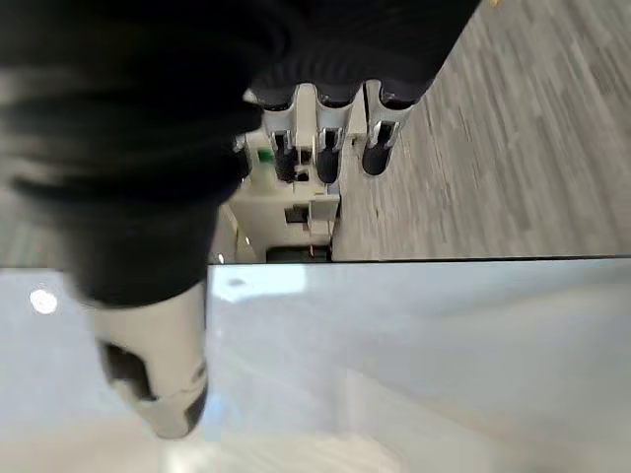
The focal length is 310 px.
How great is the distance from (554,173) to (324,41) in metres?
1.08

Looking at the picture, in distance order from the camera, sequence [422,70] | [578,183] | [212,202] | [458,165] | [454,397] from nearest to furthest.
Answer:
[212,202], [422,70], [454,397], [578,183], [458,165]

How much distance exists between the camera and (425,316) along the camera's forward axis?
0.395 ft

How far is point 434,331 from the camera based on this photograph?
0.390ft

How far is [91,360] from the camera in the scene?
121mm

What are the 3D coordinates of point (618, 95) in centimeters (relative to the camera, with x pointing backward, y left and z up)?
(-74.9, -78.3, 38.4)

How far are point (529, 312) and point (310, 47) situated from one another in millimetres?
119

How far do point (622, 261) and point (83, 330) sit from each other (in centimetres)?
23.6

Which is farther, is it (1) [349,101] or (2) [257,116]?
(1) [349,101]

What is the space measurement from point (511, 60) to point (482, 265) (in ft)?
4.00

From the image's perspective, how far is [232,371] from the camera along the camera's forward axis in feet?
0.39

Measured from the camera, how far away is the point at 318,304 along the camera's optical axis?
0.403 ft

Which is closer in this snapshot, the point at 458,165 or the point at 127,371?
the point at 127,371

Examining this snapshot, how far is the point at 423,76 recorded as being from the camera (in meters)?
0.09

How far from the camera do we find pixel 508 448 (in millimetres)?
106

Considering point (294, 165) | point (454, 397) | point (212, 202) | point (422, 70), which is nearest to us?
point (212, 202)

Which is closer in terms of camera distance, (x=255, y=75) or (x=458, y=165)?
(x=255, y=75)

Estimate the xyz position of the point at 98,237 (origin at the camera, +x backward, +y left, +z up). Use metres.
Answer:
(-0.050, 0.032, 0.002)

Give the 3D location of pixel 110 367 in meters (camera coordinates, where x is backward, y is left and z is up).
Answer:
(-0.074, 0.044, -0.027)

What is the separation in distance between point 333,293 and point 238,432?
6.0 centimetres

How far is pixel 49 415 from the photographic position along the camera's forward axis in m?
0.11

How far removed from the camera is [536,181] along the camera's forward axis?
908mm

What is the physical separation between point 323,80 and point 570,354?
0.13 m
